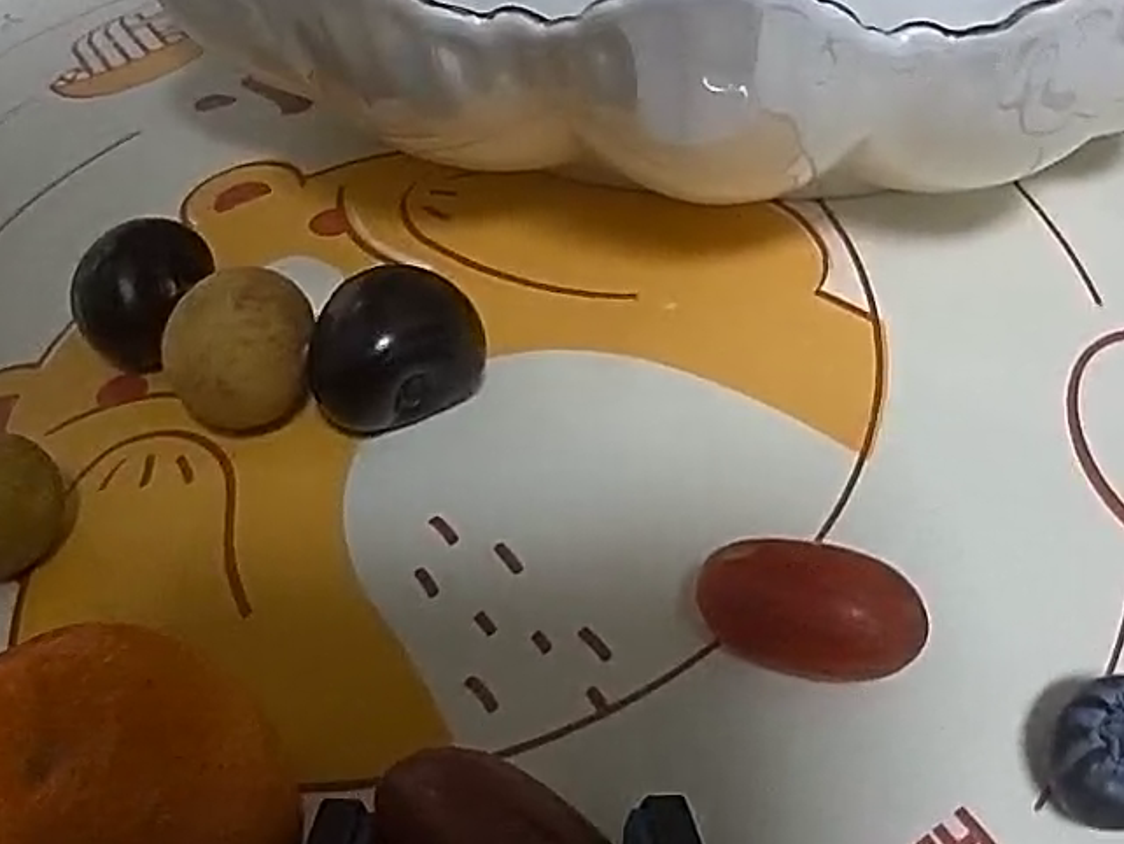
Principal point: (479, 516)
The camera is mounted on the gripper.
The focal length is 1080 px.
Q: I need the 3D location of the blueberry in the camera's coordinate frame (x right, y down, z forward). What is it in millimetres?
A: (78, 23, 120)
